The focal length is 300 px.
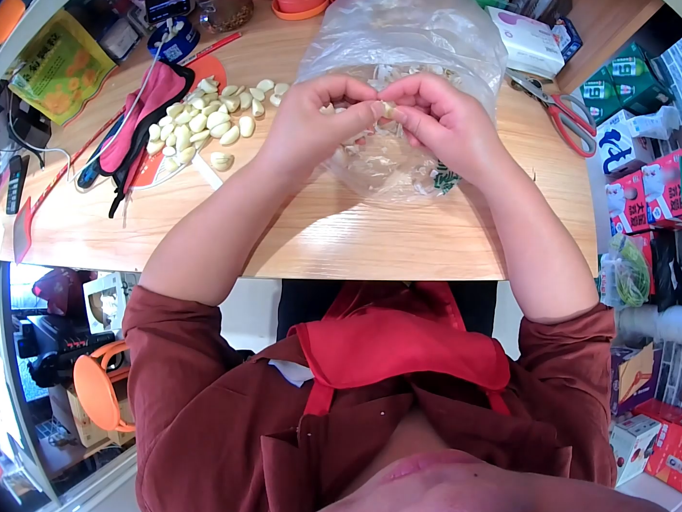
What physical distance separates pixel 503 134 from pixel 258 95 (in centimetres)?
31.2

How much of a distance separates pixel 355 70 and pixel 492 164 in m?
0.213

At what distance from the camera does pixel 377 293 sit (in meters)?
0.556

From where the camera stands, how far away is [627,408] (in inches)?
27.12

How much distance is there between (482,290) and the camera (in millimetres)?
531

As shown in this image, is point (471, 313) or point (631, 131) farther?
point (631, 131)

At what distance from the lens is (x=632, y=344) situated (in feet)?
2.690

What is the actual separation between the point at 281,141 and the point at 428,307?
1.309 ft

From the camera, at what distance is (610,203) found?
37.36 inches

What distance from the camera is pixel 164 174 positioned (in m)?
0.334

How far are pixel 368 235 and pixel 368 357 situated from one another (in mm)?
123

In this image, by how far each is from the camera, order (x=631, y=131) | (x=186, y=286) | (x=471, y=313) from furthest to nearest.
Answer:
(x=631, y=131), (x=471, y=313), (x=186, y=286)

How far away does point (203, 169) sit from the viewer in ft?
1.072

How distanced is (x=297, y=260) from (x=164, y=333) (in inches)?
6.17

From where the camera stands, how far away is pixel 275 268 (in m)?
0.311

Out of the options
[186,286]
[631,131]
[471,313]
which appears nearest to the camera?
[186,286]

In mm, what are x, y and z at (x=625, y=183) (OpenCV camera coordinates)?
(1258, -335, 834)

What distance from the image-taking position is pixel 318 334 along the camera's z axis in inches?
11.75

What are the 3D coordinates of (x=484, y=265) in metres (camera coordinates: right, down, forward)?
(0.157, 0.010, 0.298)

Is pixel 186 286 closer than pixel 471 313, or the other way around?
pixel 186 286

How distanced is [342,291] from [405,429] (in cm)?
37.2

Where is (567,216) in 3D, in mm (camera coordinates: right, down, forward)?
(282, -51, 289)
